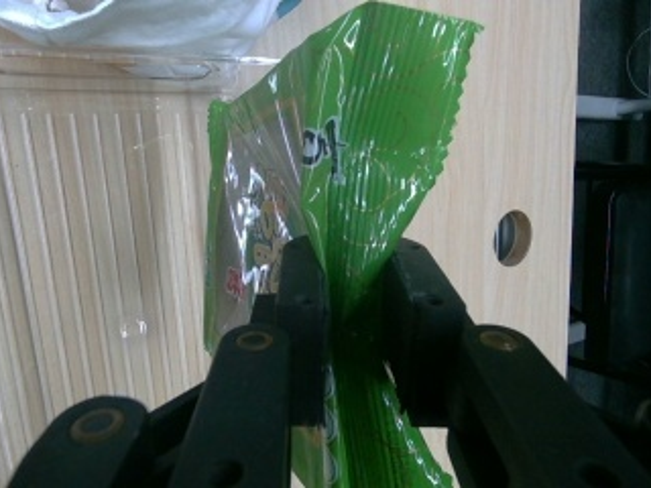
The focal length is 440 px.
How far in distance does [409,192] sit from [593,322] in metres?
0.98

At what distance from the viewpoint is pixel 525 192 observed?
1.271 ft

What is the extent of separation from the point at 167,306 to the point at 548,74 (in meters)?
0.36

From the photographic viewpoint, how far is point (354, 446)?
83 millimetres

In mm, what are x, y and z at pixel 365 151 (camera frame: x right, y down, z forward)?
(7, -16, 78)

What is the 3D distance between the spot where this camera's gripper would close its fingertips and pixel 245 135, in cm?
5.9

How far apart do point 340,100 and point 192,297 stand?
0.21 meters

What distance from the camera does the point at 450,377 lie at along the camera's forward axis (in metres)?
0.07

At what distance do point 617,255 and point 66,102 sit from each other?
0.94 m

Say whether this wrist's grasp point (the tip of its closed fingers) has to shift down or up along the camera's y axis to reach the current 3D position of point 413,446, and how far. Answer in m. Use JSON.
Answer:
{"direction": "down", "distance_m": 0.029}

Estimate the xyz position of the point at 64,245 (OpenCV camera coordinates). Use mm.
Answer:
(-134, 1, 221)

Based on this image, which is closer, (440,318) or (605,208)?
(440,318)

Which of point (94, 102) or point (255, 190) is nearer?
point (255, 190)

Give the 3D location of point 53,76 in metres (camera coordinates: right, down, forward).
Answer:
(-0.132, -0.082, 0.210)

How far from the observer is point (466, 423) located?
67 millimetres

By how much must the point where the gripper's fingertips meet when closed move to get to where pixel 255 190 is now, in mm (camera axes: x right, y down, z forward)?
(-27, -23, 21)

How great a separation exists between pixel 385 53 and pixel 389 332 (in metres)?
0.05

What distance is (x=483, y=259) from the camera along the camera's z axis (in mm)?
373

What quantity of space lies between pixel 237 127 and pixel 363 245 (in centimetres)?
8.7

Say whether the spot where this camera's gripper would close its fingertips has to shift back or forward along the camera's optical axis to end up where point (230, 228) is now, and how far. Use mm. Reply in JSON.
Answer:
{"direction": "forward", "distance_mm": 50}

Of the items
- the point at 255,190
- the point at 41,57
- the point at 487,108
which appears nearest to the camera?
the point at 255,190

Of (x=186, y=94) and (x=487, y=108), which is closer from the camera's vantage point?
(x=186, y=94)

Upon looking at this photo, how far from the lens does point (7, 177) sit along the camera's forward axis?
0.21 metres

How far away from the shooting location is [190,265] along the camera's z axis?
255 mm

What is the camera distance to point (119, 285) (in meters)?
0.24

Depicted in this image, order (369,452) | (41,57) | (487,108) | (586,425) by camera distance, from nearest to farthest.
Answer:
1. (586,425)
2. (369,452)
3. (41,57)
4. (487,108)

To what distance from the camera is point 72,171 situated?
21.9 centimetres
